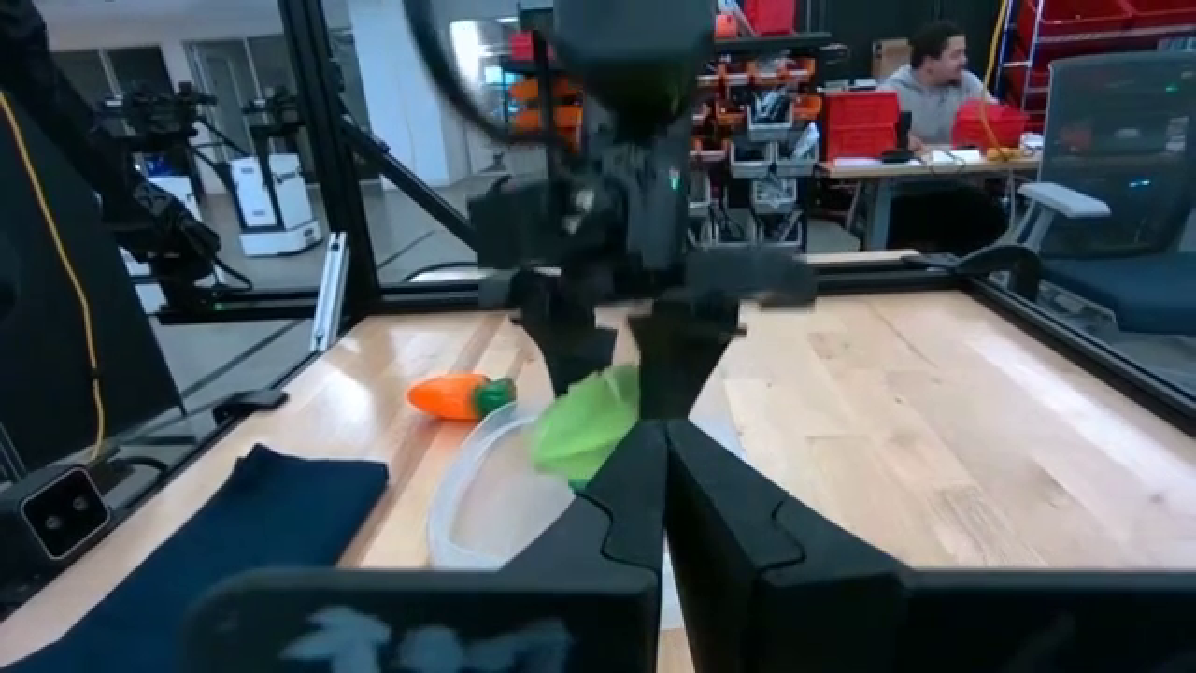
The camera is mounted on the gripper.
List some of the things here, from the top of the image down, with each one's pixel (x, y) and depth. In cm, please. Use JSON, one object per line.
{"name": "orange storage bin", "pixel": [804, 107], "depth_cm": 243.6}
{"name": "red storage bin", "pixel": [845, 109], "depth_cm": 256.8}
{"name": "orange storage bin", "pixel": [727, 114], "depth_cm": 243.4}
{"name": "red storage bin", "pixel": [1008, 124], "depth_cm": 252.0}
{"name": "red storage bin", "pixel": [868, 141], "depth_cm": 262.3}
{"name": "desk", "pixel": [875, 189], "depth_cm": 262.2}
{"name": "office chair", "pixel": [1112, 204], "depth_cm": 217.1}
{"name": "dark blue cloth", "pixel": [1152, 292], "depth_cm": 183.3}
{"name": "orange toy carrot", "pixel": [466, 395], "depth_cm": 50.0}
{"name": "desk", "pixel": [931, 429], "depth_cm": 46.3}
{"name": "clear plastic plate", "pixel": [492, 501], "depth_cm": 40.5}
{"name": "dark blue cloth", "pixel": [273, 509], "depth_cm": 39.3}

